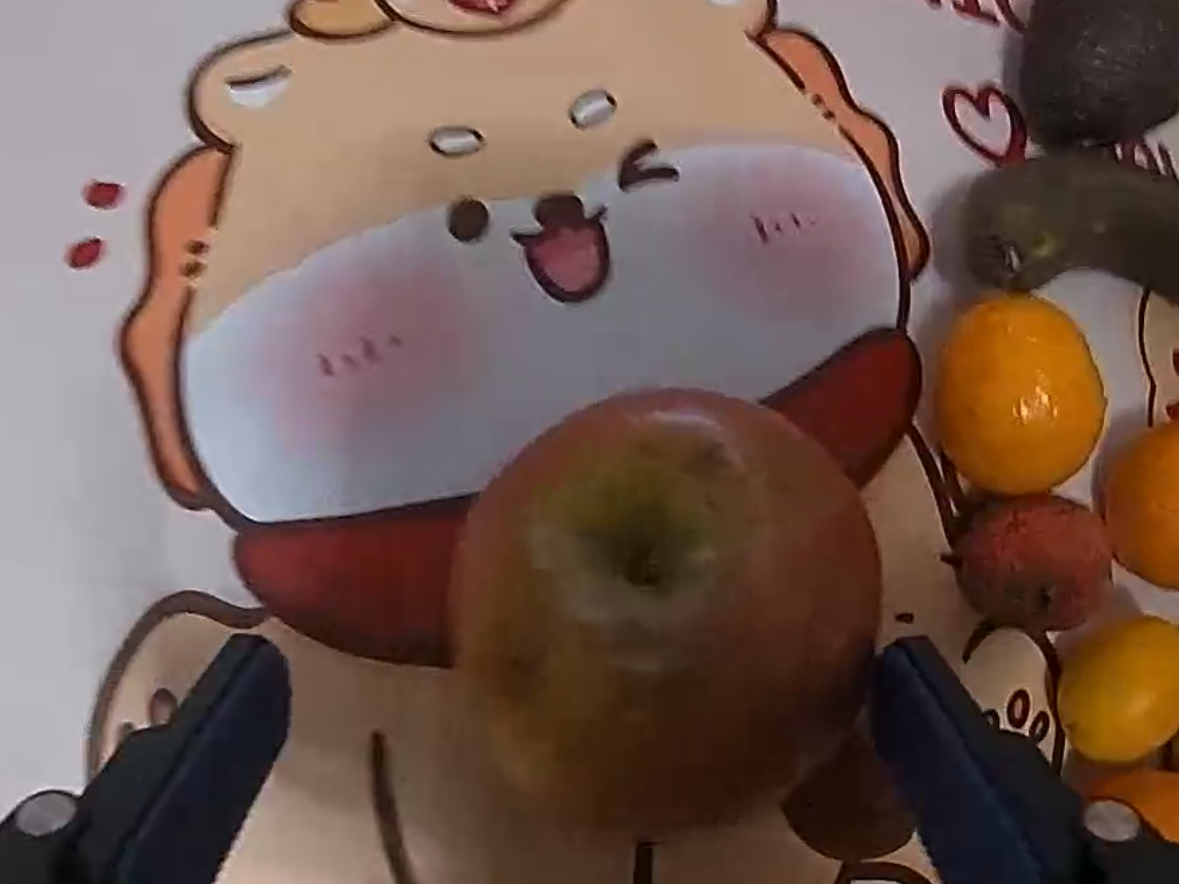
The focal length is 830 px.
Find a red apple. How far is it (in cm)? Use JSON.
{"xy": [667, 580], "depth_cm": 9.9}
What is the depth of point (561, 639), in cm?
9.8
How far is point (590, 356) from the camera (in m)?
0.162
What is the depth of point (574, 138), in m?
0.174
